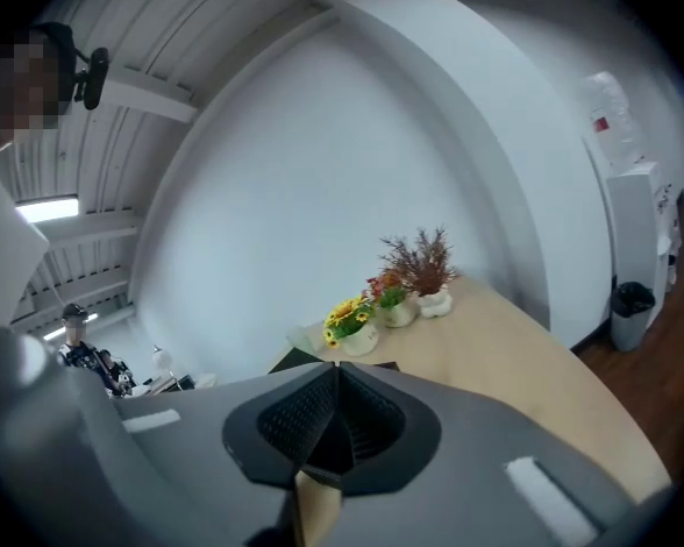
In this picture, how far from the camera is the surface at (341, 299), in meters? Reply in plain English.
The camera is separated from the surface at (341, 299) by 1.015 m.
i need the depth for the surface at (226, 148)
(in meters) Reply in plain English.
From where the picture was taken, the surface at (226, 148) is about 1.007 m away.
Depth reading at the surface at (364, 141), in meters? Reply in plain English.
The surface at (364, 141) sits 0.780 m from the camera.
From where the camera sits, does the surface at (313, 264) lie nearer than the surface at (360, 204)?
no
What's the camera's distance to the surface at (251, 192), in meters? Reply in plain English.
The image puts the surface at (251, 192) at a depth of 1.025 m.
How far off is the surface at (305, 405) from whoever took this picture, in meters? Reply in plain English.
The scene depth at the surface at (305, 405) is 0.072 m.
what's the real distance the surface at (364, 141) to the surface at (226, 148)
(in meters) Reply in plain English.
In the real scene, the surface at (364, 141) and the surface at (226, 148) are separated by 1.030 m, point to point.
